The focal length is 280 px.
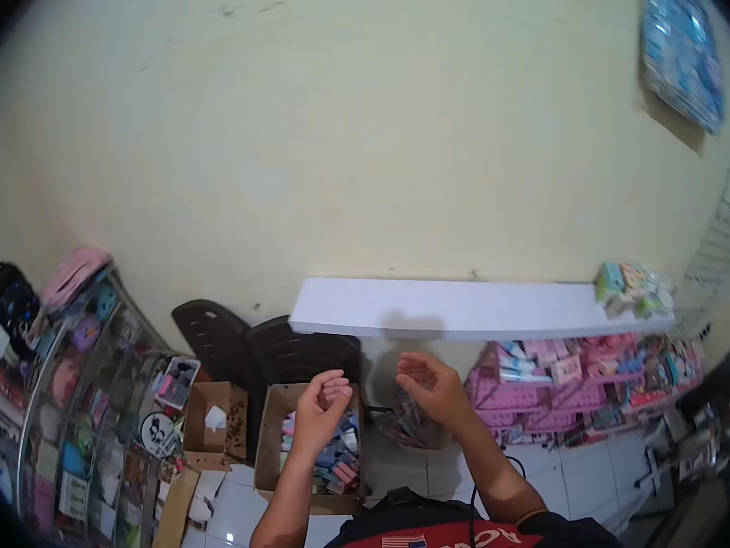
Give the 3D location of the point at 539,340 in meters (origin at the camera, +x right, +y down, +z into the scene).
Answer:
(0.523, 0.202, 0.710)

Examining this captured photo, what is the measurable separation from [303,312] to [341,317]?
0.318ft

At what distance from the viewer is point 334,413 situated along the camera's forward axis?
387 millimetres

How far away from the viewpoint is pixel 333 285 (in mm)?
715

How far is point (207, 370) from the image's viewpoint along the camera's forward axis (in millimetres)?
1200

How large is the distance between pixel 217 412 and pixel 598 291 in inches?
57.22

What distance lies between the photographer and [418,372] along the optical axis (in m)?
0.45

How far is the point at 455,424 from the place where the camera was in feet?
1.15

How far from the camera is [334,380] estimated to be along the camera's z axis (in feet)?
1.46

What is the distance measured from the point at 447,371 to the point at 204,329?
1.04 meters

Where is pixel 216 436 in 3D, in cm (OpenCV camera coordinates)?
(-61.2, 66.6, 89.4)

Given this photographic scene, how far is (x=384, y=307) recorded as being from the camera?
671mm

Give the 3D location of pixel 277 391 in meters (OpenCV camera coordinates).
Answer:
(-0.304, 0.408, 0.885)

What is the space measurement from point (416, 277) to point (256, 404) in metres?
0.94

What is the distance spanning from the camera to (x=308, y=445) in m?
0.36

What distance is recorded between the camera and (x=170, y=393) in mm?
1100
